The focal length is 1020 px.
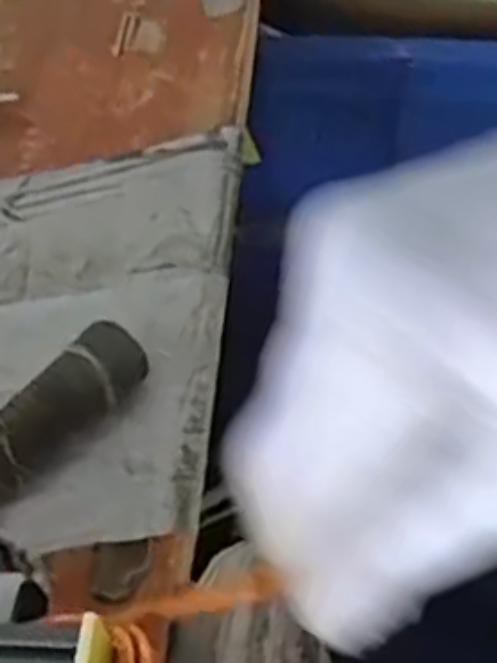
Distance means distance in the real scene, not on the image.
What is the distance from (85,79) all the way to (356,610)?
15.86 inches

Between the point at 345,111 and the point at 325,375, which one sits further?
the point at 345,111

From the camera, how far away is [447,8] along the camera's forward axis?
717mm

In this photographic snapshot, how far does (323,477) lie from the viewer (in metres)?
0.20

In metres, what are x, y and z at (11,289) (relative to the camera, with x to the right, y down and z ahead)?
(-0.104, -0.019, 0.458)

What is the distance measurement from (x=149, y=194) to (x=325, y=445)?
30.7 cm

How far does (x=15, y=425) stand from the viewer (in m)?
0.38

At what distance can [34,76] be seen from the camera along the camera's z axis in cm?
54.6

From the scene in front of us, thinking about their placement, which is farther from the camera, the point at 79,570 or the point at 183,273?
the point at 183,273

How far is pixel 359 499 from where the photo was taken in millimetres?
200

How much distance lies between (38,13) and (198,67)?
103 mm

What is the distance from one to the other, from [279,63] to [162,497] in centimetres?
41.2

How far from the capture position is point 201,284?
45.2cm

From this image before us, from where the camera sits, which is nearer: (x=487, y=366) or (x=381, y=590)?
(x=487, y=366)

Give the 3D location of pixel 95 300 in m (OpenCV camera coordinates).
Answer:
(-0.066, -0.014, 0.449)

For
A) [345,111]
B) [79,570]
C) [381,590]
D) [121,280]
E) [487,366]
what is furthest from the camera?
[345,111]

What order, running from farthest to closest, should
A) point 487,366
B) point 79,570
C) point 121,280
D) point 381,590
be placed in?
point 121,280
point 79,570
point 381,590
point 487,366

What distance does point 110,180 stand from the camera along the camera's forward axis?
0.49 metres

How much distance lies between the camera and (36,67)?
551 millimetres

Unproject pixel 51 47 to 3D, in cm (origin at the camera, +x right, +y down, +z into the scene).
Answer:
(-10.7, -15.4, 56.1)

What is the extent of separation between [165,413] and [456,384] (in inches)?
9.40

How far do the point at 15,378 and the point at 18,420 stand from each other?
0.05 m

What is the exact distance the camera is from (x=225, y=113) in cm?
52.1
